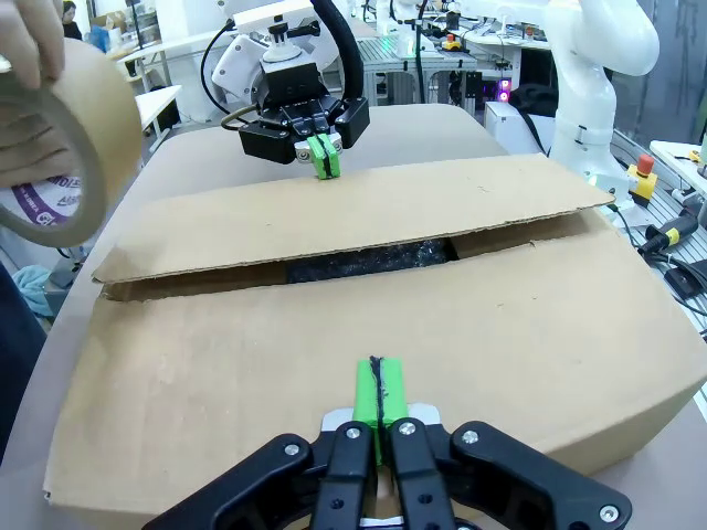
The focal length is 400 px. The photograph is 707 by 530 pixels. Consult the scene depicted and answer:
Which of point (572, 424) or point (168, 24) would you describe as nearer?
point (572, 424)

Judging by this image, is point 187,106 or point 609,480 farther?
point 187,106

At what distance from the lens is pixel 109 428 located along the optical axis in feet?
0.506

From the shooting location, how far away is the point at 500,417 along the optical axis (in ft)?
0.502

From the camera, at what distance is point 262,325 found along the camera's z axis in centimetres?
20.1

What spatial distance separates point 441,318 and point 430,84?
7.538 ft

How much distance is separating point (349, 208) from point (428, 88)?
6.852 ft

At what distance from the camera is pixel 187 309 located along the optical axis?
21.4cm

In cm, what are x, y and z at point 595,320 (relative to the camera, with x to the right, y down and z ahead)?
(13.2, 2.7, 18.5)

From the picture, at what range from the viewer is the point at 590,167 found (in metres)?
0.601

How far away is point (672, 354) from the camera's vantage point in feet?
0.531

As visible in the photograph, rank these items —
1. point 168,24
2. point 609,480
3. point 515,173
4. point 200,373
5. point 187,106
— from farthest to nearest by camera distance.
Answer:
point 187,106 > point 168,24 > point 515,173 > point 609,480 > point 200,373

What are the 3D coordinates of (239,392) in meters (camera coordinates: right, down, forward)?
(-0.050, 0.056, 0.170)

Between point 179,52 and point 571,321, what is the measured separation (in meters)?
3.662

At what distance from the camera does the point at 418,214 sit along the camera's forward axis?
263 millimetres

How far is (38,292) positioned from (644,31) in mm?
1944

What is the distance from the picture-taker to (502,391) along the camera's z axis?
16.2cm
